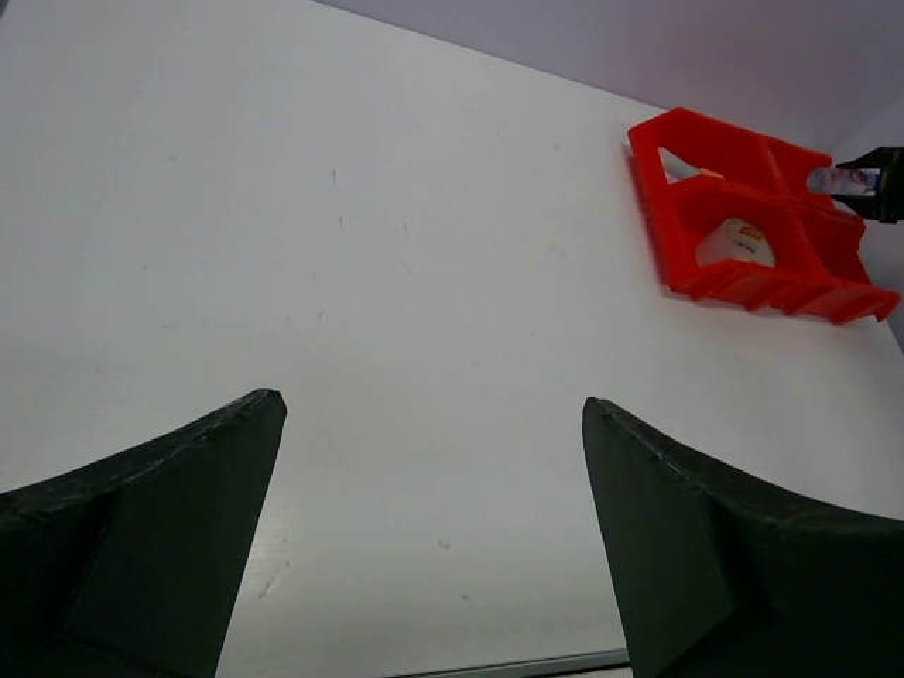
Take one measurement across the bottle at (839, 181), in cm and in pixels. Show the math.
True size ~ 7.9 cm
Edges: (807, 181), (877, 181)
Size in pixels = 877 - 807 = 70 px
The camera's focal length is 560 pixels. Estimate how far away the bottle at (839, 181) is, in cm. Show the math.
Distance = focal length * true size / size in pixels = 560 * 7.9 / 70 = 63.2 cm
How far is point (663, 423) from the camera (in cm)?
55.4
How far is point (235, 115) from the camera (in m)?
0.529
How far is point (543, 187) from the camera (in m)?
0.646
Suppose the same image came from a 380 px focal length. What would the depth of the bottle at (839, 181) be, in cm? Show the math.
Distance = focal length * true size / size in pixels = 380 * 7.9 / 70 = 42.9 cm
